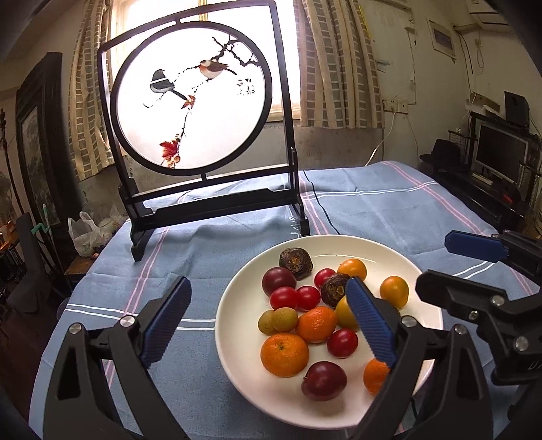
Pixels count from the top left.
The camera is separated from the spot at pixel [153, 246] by 15.2in.
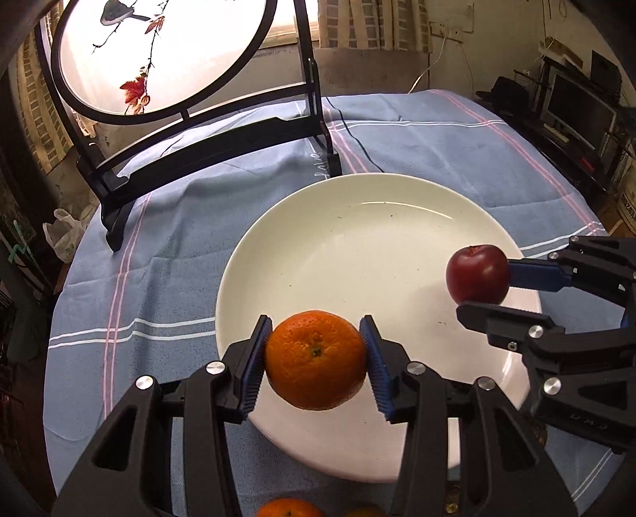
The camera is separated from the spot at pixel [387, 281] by 7.7in.
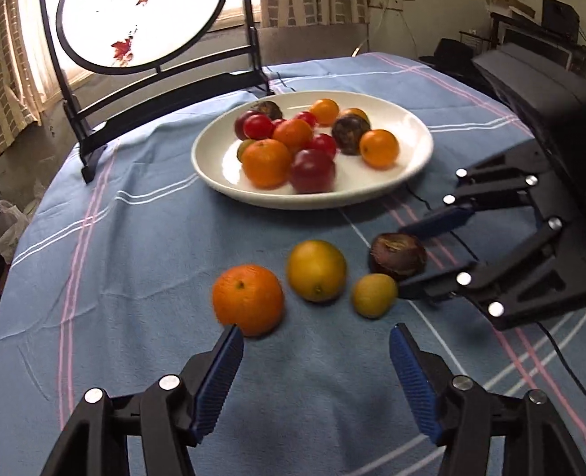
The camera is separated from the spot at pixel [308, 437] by 4.6in.
